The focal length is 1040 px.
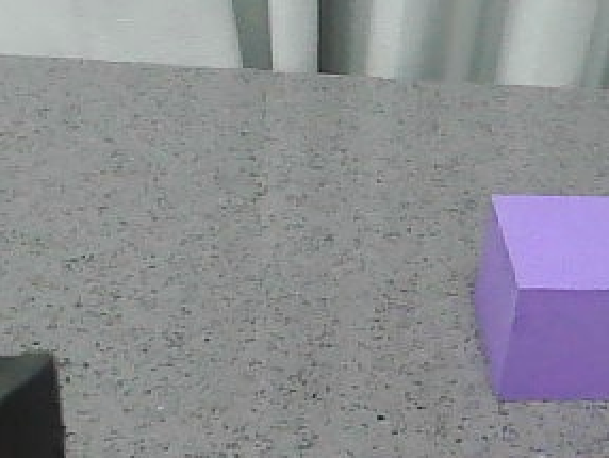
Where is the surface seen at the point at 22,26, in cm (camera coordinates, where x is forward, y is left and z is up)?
(62.3, 16.0, 11.7)

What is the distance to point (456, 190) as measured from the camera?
53.7cm

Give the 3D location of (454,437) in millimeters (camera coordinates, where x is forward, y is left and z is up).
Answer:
(403, -58, -80)

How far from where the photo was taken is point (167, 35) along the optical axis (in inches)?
24.40

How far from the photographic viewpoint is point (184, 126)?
0.57 m

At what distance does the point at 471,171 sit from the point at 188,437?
22.6 centimetres

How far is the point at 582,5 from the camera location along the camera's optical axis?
24.05 inches

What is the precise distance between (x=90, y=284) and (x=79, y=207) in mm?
57

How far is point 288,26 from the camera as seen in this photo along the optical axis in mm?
622

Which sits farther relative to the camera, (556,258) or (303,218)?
(303,218)

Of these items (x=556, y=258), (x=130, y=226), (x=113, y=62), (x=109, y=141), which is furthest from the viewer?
(x=113, y=62)

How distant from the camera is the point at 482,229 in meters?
0.51

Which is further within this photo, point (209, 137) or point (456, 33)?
point (456, 33)

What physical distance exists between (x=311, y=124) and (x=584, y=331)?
235 mm

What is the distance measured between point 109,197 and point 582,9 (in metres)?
0.30

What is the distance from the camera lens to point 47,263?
0.48 m

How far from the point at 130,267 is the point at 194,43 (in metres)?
0.19

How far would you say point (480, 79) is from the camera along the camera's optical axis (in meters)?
0.67

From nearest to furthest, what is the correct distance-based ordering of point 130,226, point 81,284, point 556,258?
point 556,258 → point 81,284 → point 130,226

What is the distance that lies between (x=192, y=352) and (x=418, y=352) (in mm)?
92

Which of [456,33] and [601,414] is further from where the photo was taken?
[456,33]

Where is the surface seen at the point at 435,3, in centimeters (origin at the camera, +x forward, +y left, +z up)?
(63.1, -8.0, 13.9)

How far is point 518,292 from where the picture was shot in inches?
15.09
